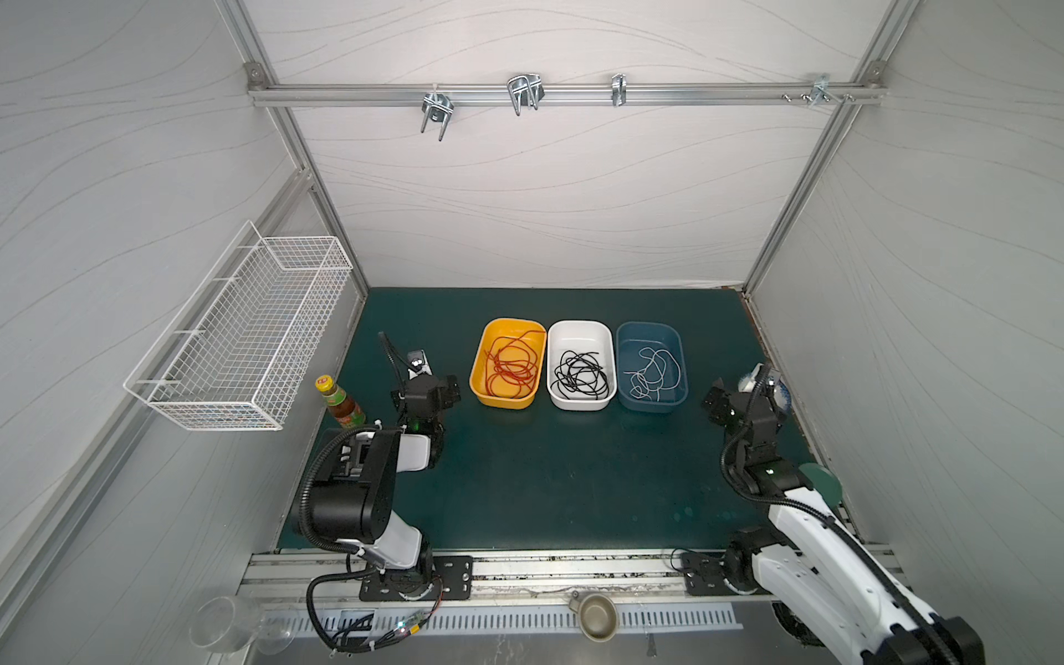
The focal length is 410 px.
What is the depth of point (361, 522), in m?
0.45
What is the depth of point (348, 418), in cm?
87.6
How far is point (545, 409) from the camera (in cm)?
98.3
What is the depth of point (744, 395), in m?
0.65
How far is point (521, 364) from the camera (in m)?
1.06
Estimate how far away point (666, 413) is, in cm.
97.4
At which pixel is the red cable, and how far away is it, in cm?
(513, 366), 105.6 cm
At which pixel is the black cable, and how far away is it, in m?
(577, 372), 1.024 m
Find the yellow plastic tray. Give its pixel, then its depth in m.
(506, 364), 1.016 m
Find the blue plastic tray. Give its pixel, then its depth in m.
(652, 362), 1.043 m
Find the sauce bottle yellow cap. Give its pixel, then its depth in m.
(343, 409), 0.856 m
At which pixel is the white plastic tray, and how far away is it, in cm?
(582, 354), 106.8 cm
